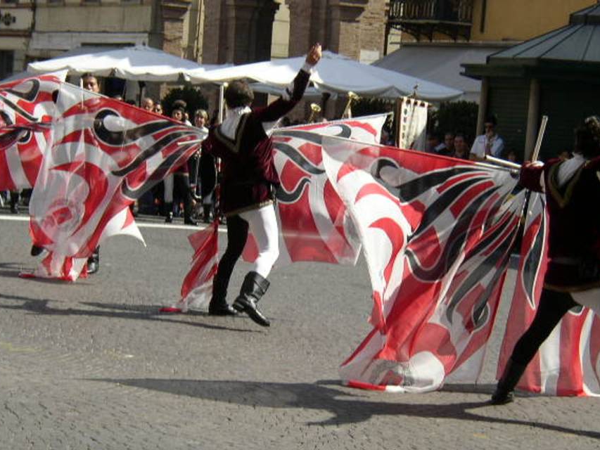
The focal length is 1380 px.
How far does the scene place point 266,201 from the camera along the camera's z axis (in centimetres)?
1066

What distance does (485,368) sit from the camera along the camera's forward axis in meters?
9.68

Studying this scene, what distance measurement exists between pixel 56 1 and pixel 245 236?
135ft

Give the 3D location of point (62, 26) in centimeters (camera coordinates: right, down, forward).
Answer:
(-850, -712, 4956)

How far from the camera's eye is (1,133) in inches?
617

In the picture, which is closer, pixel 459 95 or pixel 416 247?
pixel 416 247

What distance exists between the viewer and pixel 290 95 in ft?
33.1

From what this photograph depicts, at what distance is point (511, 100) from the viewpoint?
2338 centimetres

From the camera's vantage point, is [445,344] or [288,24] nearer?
[445,344]

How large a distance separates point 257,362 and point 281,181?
8.33 feet

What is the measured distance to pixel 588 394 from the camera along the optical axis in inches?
342

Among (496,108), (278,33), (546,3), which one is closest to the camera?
(496,108)

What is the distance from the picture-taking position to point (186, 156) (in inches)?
484

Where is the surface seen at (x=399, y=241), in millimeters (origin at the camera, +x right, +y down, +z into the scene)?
(630, 104, 8709)

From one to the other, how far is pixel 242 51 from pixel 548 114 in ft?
66.7

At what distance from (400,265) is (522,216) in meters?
0.86

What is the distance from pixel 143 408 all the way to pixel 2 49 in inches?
1839

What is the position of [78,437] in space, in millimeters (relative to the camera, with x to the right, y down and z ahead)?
(-1086, 1043, 6777)

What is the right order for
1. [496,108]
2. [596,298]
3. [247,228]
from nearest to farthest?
[596,298] < [247,228] < [496,108]

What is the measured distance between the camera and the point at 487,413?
8067mm

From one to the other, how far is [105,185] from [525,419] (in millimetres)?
5579

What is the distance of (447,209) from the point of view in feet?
28.5

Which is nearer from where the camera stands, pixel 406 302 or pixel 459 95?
pixel 406 302
